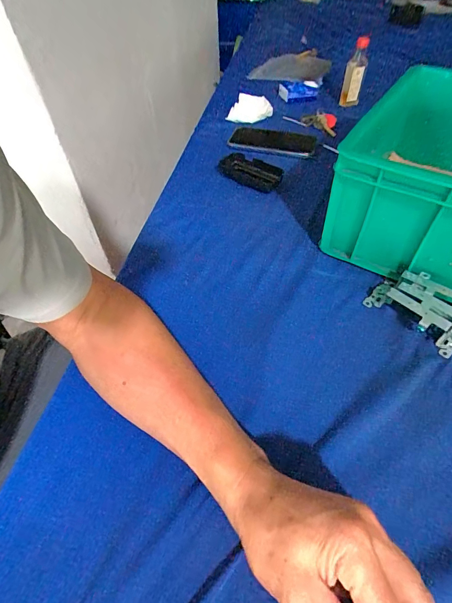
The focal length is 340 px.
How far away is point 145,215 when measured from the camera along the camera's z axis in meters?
1.11

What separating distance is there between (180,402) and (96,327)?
0.355 ft

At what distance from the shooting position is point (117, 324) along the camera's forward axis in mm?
315

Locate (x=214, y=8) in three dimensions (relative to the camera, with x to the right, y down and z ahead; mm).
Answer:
(-39, -1027, 1194)

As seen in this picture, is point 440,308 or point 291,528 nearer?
point 291,528

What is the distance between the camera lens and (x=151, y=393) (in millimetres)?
293

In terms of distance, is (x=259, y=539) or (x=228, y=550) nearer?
(x=259, y=539)

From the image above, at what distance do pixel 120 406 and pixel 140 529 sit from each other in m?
0.10

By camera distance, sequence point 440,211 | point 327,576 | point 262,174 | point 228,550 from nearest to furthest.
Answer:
point 327,576
point 228,550
point 440,211
point 262,174

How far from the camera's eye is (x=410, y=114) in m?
0.50

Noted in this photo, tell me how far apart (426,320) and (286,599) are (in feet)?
0.94

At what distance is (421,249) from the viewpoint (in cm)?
39.7

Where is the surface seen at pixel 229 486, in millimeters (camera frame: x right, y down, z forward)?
(2, 134, 246)

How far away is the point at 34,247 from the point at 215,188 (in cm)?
38.8

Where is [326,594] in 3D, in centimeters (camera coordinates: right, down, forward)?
(5.9, 17.1, 19.9)

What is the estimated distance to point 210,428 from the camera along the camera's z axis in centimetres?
27.0

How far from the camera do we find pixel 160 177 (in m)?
1.08

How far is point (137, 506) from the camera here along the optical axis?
29.2 cm

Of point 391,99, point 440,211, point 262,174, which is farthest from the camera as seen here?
point 262,174

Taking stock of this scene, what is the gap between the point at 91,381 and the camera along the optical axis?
0.33m

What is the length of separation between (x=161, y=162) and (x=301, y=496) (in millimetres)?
1032

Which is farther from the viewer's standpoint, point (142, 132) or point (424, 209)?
point (142, 132)

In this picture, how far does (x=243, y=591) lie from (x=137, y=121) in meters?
1.06
